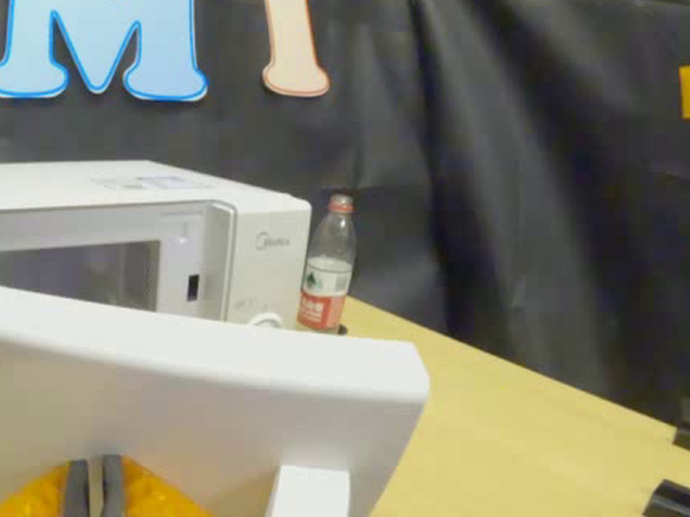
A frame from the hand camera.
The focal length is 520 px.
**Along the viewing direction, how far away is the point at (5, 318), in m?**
about 0.125 metres

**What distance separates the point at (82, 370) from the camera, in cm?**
about 12.7 centimetres

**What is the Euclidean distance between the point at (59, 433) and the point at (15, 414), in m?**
about 0.016 metres

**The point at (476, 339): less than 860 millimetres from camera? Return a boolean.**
false

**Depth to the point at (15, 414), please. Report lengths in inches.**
about 5.1 inches

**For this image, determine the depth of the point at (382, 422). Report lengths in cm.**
about 14.2 centimetres

